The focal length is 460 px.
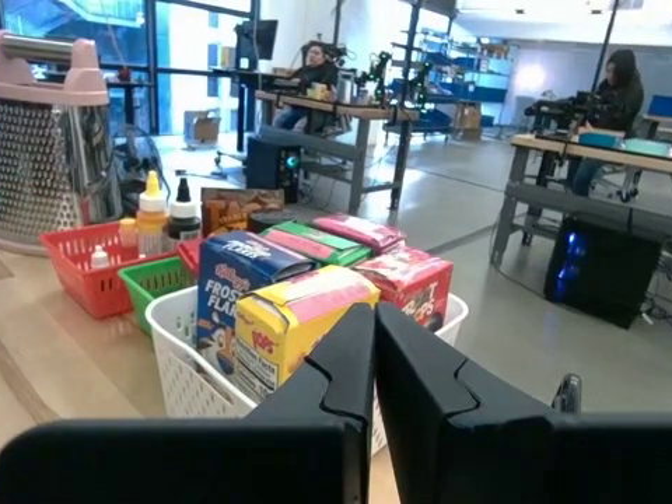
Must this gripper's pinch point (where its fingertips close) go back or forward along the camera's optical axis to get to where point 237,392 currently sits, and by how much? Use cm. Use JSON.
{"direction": "forward", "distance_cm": 12.0}

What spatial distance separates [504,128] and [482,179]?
49.4 centimetres

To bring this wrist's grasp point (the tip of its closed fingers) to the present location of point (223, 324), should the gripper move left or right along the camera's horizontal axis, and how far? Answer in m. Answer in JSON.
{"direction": "left", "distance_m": 0.082}

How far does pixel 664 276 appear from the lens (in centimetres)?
239.9

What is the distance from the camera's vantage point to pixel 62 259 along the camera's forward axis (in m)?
0.43

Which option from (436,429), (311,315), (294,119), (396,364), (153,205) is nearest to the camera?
(436,429)

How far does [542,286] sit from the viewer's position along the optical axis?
219.9 cm

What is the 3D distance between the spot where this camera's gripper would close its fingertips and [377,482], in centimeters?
21.1

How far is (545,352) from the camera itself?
1.64 m

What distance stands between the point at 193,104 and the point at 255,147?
1.24m

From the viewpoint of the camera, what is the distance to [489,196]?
3.48 meters

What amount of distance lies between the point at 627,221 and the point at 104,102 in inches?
74.96

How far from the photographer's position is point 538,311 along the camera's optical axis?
1.94 m

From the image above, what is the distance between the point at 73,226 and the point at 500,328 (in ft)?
5.22

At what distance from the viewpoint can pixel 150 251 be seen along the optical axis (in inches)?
19.20

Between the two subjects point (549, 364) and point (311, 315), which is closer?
point (311, 315)

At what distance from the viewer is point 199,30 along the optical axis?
351.6cm

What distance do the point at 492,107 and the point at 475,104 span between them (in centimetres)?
25.4

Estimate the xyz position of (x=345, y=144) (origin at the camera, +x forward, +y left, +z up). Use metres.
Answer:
(2.537, -0.052, 0.597)

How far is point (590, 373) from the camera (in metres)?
1.54

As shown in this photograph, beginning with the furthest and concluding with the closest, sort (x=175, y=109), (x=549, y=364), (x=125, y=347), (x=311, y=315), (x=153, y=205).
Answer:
(x=175, y=109) > (x=549, y=364) > (x=153, y=205) > (x=125, y=347) > (x=311, y=315)

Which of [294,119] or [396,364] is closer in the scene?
[396,364]

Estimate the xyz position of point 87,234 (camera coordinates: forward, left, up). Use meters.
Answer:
(0.479, 0.262, 0.018)

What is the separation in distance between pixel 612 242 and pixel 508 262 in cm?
65.4

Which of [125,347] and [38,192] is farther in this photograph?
[38,192]

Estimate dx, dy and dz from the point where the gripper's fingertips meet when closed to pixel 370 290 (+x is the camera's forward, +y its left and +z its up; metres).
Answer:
(0.145, -0.007, -0.003)

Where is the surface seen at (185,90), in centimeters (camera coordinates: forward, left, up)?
(363.0, 120.2, 129.3)
